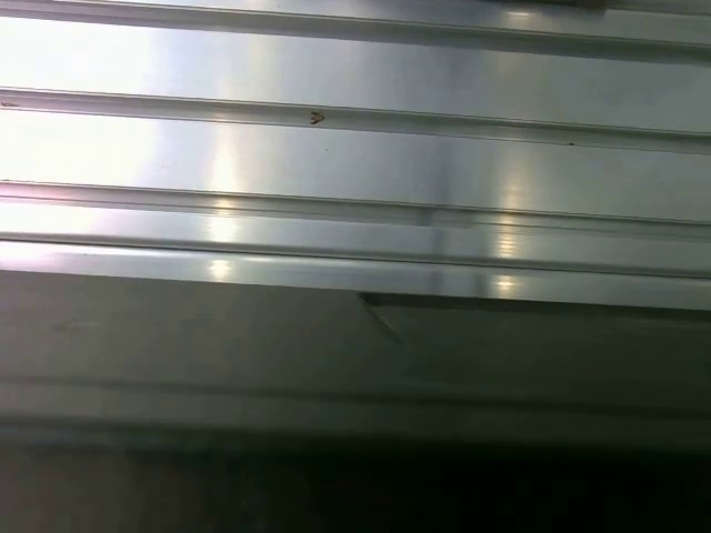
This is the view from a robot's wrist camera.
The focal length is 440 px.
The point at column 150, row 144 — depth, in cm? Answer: 19.4 centimeters
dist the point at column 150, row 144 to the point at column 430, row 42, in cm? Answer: 13.2 centimeters
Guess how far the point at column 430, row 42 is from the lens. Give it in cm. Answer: 19.3 centimeters
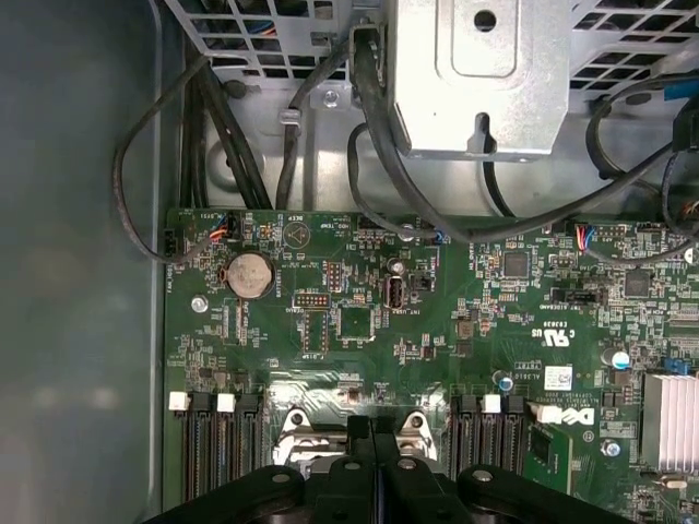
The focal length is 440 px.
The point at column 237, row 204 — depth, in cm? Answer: 21.6 centimeters
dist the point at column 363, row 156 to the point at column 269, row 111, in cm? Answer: 5.2 centimeters
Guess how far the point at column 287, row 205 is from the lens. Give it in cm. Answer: 21.5 centimeters
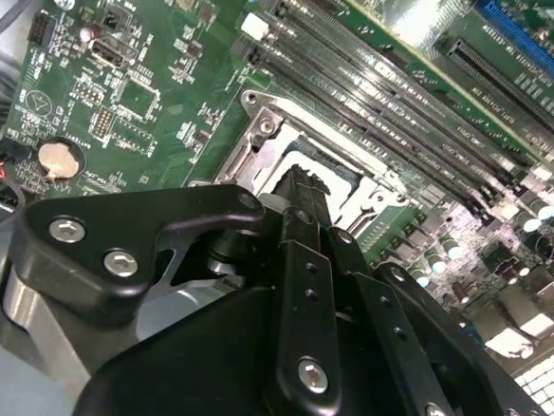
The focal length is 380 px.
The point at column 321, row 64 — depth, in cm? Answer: 16.6 centimeters
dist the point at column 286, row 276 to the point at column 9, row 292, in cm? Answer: 5.5 centimeters
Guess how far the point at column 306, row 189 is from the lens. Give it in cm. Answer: 14.5 centimeters
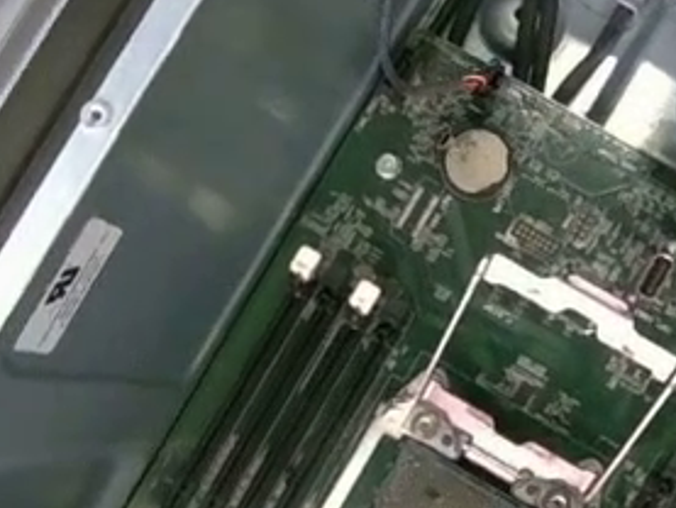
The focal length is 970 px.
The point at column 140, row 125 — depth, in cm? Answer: 17.4 centimeters
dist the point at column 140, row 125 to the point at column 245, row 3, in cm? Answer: 3.4 centimeters
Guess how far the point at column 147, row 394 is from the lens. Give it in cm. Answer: 27.7 centimeters
